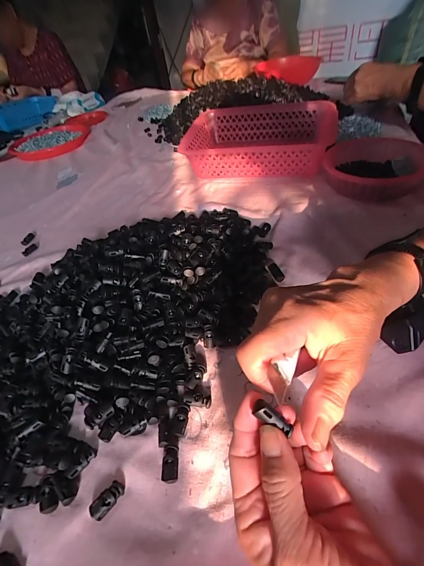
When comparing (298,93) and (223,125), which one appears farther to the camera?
(298,93)

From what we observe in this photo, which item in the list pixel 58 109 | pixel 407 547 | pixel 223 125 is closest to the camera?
pixel 407 547

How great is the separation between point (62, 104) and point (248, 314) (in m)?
1.25

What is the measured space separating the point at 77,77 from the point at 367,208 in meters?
1.46

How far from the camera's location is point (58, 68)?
4.201ft

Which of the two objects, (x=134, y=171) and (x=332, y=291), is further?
(x=134, y=171)

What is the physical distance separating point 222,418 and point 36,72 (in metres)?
1.68

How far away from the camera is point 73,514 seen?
0.24 metres

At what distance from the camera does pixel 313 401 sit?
17.5 centimetres

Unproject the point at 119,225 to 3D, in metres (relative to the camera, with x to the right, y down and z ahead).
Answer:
(-0.173, -0.107, 0.537)

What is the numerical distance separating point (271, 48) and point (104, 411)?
144.9 centimetres

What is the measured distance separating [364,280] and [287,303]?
0.09 meters

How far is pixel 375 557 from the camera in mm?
162

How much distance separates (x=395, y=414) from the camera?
257 mm

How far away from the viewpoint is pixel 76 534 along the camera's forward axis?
8.93 inches

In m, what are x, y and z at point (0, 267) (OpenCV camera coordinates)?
(-0.366, -0.027, 0.498)

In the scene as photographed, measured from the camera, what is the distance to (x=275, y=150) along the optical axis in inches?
20.96

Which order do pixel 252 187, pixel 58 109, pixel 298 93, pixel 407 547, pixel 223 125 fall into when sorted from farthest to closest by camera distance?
1. pixel 58 109
2. pixel 298 93
3. pixel 223 125
4. pixel 252 187
5. pixel 407 547

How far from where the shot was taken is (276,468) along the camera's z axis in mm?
164

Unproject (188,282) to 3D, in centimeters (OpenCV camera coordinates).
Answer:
(-2.9, 0.0, 36.1)

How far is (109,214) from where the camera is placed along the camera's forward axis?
0.58 metres

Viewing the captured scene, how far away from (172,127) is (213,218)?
19.86 inches
